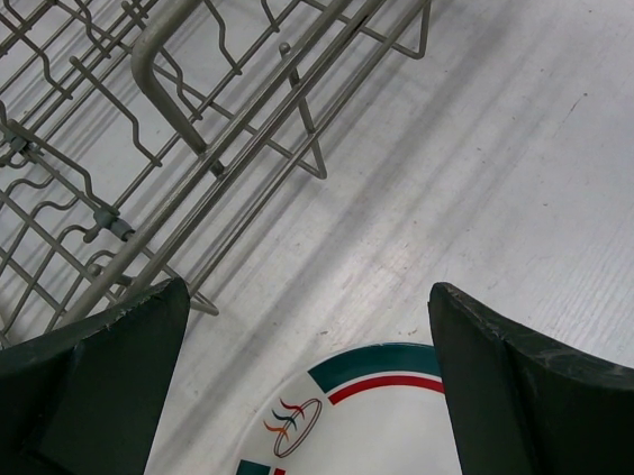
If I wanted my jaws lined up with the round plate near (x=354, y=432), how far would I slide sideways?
About 0.025m to the right, I think.
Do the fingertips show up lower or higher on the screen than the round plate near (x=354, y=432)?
The fingertips are higher in the 2D image.
